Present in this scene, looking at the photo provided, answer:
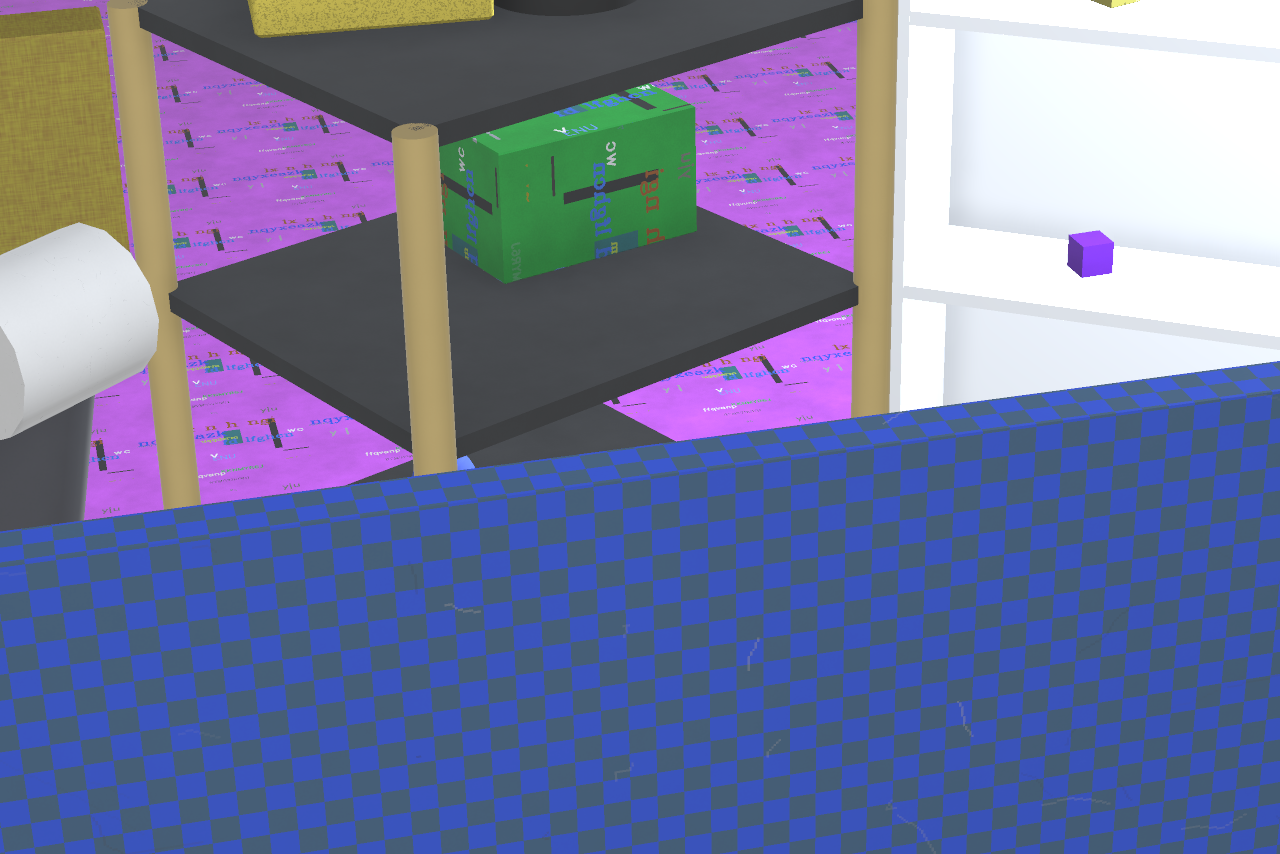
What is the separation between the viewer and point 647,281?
1.419 meters

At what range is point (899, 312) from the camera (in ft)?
9.798

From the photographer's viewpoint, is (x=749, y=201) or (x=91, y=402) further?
(x=749, y=201)

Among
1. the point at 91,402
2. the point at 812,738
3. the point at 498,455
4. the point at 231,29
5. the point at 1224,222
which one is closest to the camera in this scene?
the point at 812,738

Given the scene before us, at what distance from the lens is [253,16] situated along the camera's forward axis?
1.299 meters

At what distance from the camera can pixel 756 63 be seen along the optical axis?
4590 mm

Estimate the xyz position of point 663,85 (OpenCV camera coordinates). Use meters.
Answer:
(0.039, -0.560, 4.504)

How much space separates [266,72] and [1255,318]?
1802mm

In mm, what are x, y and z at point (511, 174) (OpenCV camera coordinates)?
(-65, -128, 1395)

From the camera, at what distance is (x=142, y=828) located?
0.830m

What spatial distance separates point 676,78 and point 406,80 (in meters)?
3.318

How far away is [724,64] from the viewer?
4.589 meters

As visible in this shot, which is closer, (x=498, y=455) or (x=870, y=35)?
(x=870, y=35)

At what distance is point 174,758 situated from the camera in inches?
32.35

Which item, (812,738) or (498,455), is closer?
(812,738)

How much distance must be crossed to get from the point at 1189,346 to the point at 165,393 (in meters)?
1.848

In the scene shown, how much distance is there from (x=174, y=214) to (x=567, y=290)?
2729 millimetres

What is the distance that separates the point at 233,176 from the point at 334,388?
9.609 ft

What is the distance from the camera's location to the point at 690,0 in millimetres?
1340

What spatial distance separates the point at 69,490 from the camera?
106.2 cm

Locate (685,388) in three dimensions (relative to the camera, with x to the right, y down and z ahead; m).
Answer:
(0.058, -0.049, 3.493)

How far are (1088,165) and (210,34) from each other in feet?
6.086

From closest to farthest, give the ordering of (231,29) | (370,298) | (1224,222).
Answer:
(231,29)
(370,298)
(1224,222)
